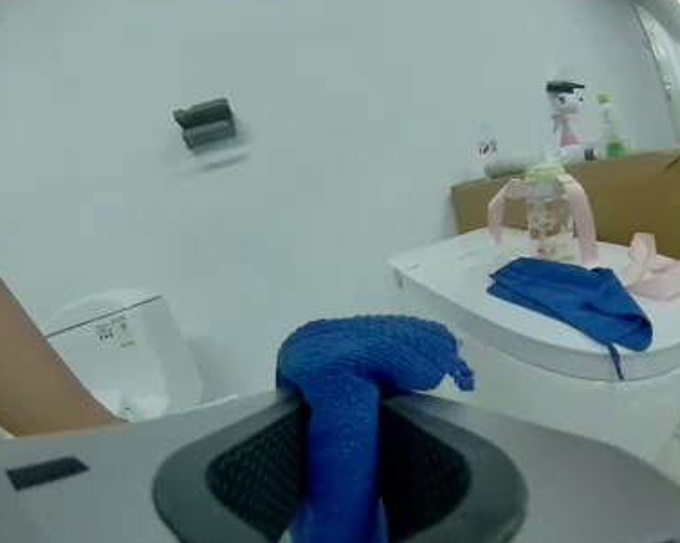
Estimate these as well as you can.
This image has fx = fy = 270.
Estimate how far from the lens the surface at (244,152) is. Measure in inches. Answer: 32.7 in.
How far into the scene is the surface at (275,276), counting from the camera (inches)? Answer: 35.9 in.
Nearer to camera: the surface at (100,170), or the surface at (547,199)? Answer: The surface at (547,199).
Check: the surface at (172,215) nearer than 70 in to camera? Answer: Yes.
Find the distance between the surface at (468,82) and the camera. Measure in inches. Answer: 37.9 in.
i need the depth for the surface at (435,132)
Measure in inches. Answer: 37.7 in.
